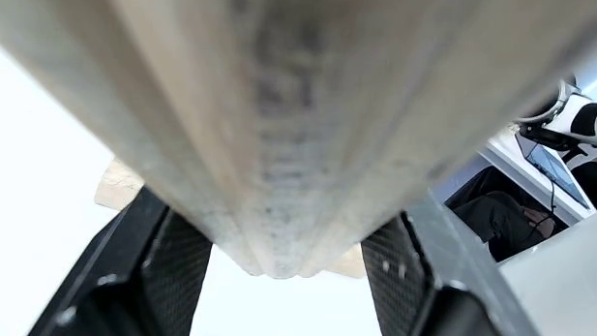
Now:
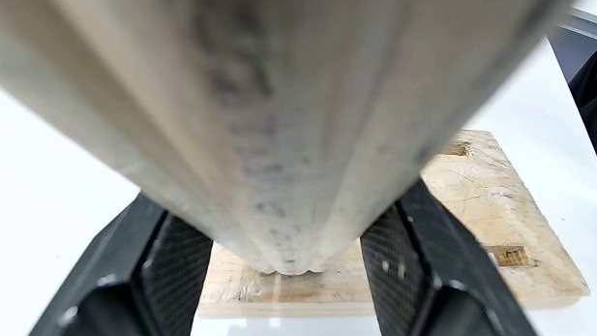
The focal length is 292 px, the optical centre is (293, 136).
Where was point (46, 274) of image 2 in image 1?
[27, 134]
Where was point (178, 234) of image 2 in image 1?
on the gripper
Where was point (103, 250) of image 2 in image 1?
on the gripper
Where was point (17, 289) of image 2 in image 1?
[4, 134]
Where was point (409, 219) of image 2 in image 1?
on the gripper
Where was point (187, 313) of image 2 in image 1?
on the gripper
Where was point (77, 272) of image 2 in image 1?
on the gripper
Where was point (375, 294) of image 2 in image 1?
on the gripper
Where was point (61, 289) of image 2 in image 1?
on the gripper
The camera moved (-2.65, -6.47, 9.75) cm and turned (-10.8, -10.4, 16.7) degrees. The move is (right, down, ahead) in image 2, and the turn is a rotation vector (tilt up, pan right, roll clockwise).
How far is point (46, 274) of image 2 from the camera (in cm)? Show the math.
In image 1: (27, 134)
Lens distortion: small
Without the rotation = (27, 134) rotated by (10.8, 10.4, -16.7) degrees = (113, 143)
Parallax in y = 143 − 274 = -131 px
Pixels from centre = 143 − 136 = 7 px
Depth = (focal length × move down − pixels from centre × move ahead) ÷ parallax = (292 × (-6.47) − 7 × 9.75) ÷ (-131) = (-1889.24 − 68.25) ÷ (-131) = -1957.49 ÷ (-131) = 14.9 cm
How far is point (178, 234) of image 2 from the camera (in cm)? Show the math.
In image 1: it moves with the camera, so can't triangulate
Depth ≈ 6.4 cm
